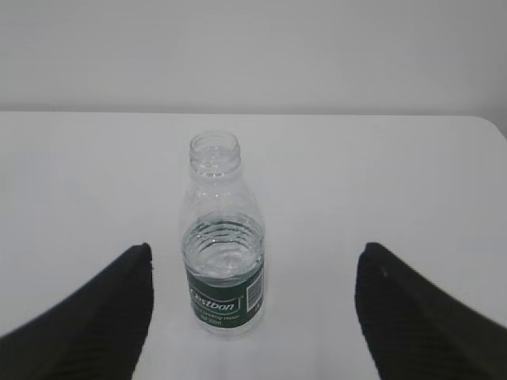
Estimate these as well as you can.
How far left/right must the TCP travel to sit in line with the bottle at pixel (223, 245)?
Left 1.6 cm
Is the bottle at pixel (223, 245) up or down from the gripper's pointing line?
Down
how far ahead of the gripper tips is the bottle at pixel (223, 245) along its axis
10.8 cm
